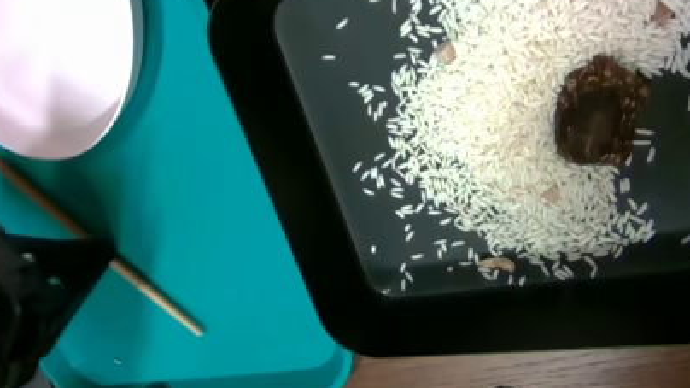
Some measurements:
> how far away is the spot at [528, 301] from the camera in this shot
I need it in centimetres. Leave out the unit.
26.8
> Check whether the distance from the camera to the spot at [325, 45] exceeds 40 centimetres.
No.
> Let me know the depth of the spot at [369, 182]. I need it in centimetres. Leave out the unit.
28.5
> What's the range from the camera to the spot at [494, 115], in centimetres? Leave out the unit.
24.6
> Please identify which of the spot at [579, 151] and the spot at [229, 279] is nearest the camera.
spot at [579, 151]
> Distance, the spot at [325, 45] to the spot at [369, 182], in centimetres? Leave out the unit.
7.1
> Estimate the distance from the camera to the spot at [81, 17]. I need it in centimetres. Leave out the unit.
30.8
